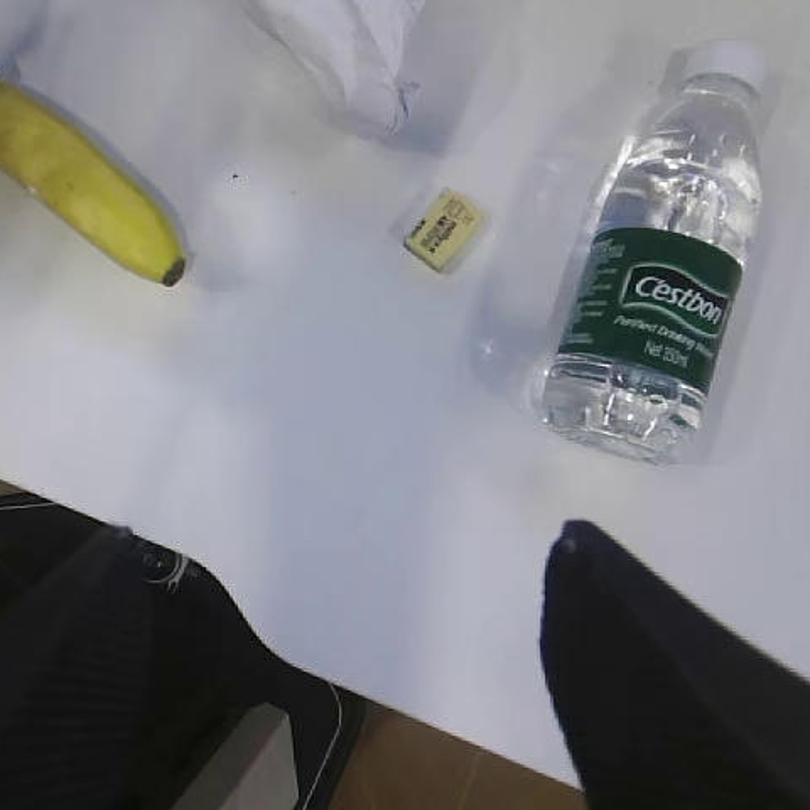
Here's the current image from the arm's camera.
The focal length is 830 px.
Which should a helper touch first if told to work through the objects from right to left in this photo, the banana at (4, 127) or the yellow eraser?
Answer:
The yellow eraser
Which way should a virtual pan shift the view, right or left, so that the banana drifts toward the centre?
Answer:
Left
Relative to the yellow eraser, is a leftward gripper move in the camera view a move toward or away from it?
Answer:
Away from
